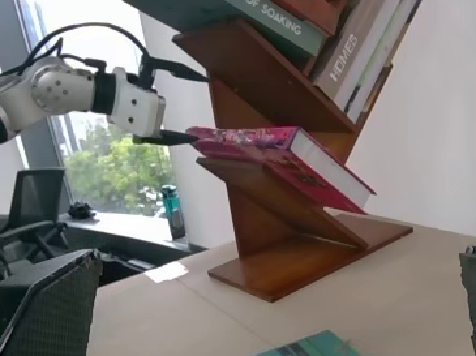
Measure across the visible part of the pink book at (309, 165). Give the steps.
Actual size ~ 20.1 cm
Endpoints: (221, 129), (373, 192)
Apparent size = sqrt((373 - 221)**2 + (192 - 129)**2) = 165 px
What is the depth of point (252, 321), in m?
0.626
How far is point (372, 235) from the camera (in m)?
0.795
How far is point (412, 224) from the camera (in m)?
0.836
